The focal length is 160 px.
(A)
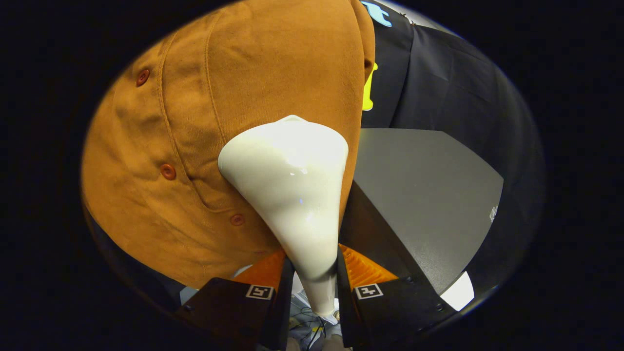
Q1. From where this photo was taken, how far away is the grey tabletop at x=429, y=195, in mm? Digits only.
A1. 193

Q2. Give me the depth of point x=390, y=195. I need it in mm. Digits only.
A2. 183

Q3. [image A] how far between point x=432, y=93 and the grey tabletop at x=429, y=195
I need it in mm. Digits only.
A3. 863

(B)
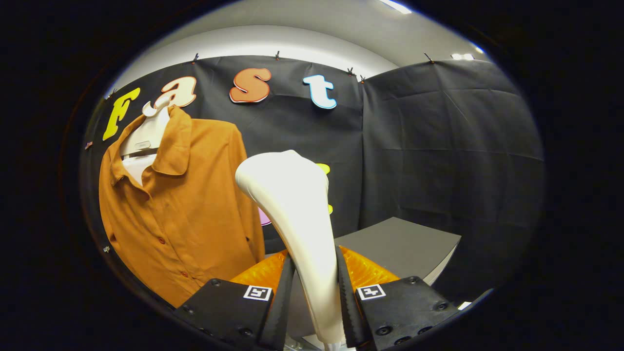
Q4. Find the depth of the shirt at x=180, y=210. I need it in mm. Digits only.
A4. 189

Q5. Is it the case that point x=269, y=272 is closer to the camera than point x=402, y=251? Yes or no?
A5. Yes

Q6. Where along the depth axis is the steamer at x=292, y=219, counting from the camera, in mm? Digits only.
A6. 110

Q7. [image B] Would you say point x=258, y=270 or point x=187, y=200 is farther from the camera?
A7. point x=187, y=200

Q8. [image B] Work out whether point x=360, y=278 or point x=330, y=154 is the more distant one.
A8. point x=330, y=154

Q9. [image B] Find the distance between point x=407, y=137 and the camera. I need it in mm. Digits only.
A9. 792

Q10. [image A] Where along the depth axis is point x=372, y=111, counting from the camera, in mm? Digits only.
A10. 723

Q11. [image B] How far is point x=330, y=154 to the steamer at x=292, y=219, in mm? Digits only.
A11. 792

